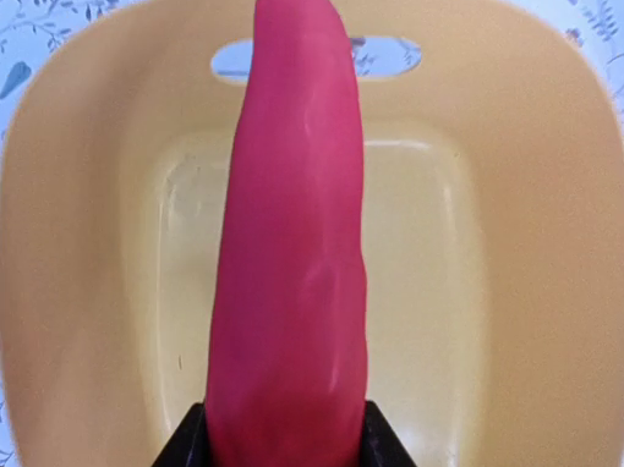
Prompt: I need the actual distance from pixel (594, 325) to pixel (42, 50), not the on-screen one.
Response: 336 mm.

Prompt: In terms of distance to the camera, which is greater: pixel (411, 170) or pixel (300, 466)?
Response: Pixel (411, 170).

Prompt: Roughly how far is pixel (167, 241) from pixel (512, 73) in the actual scene?
Response: 184 mm.

Prompt: Let me check the distance from pixel (411, 170) to pixel (94, 15).
Response: 220 mm.

